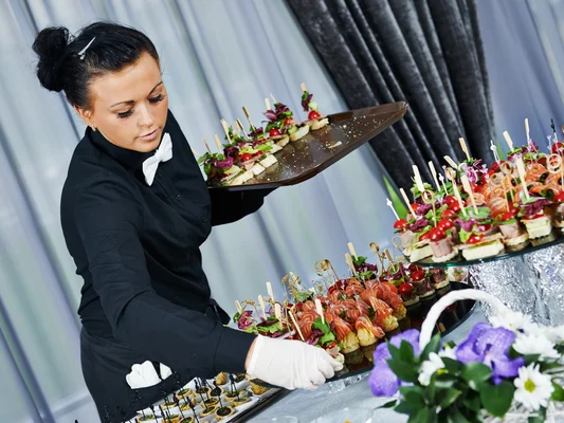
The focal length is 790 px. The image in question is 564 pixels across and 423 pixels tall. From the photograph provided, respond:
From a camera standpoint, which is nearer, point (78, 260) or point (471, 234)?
point (471, 234)

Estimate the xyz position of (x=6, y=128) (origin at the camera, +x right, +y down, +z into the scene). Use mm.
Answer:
(-1433, -432, 4093)

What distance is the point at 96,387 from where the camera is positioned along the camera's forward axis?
2.47 meters

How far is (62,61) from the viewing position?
2.03m

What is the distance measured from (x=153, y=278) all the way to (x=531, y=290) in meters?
1.06

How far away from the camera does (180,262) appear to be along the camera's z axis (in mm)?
2342

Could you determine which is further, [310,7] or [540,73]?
[540,73]

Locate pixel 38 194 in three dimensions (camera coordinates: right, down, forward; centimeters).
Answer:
(-130, -9, 419)

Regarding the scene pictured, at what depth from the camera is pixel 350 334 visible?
2.09m

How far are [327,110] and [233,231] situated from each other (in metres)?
1.01

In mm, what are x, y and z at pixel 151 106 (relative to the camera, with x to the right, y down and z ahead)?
(-332, -268, 2003)

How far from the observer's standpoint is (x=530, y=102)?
18.9 feet

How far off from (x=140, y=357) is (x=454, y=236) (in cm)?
105

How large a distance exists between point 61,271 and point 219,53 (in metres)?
1.58

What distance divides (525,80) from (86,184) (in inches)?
175

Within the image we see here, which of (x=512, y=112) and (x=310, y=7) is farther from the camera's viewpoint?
(x=512, y=112)

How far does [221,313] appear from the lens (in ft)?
8.45

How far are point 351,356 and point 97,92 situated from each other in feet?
3.04

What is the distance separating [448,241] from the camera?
6.27 ft

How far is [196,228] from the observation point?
7.62ft

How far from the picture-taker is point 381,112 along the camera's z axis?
2.62m

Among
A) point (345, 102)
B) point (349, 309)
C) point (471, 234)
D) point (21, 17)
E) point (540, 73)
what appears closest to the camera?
point (471, 234)

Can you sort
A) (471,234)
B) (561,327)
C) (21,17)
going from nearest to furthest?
1. (561,327)
2. (471,234)
3. (21,17)
